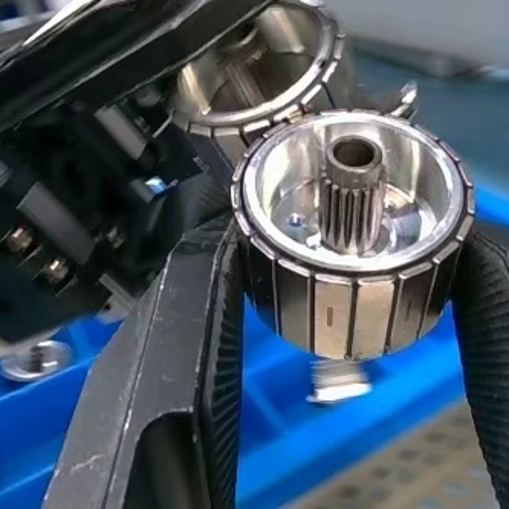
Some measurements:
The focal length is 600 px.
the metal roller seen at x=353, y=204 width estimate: 33 millimeters
